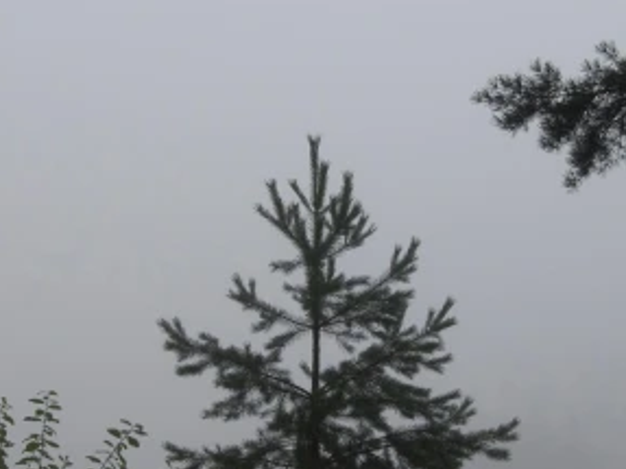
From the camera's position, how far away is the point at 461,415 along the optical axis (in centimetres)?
1161

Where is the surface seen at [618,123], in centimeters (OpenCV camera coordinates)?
(260, -96, 863)

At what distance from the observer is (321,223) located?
39.0 feet

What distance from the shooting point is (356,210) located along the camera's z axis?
11.9 m

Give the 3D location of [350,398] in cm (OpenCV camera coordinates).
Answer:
(40, 181, 1133)

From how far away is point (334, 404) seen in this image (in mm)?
11256

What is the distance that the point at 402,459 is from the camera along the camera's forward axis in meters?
11.5

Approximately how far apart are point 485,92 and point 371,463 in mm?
4819

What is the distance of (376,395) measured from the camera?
1132 cm

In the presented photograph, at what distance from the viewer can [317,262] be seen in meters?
11.8

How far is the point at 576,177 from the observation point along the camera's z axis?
883 centimetres

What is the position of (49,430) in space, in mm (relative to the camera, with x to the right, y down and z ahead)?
(-2031, 1498, 7725)

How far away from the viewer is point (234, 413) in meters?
11.5
